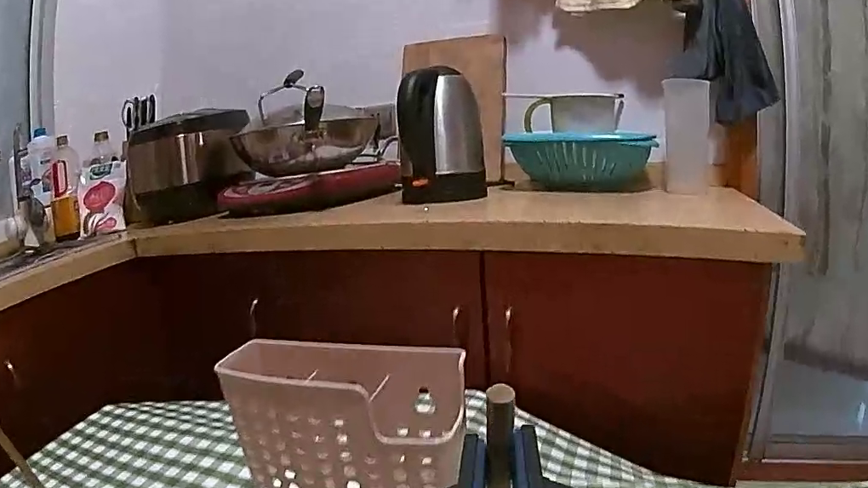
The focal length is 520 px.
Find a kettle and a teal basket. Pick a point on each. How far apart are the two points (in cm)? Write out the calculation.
Kettle: pixel (438, 108), depth ≈ 77.8 cm
Teal basket: pixel (561, 162), depth ≈ 88.2 cm
Offset across the image ≈ 21.3 cm
Depth offset = 88.2 − 77.8 = 10.4 cm
Straight-line distance = √(offset across the image² + depth offset²) = √(21.3² + 10.4²) = 23.7 cm
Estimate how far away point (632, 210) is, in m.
0.682
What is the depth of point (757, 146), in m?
0.987
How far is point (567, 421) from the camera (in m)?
0.722
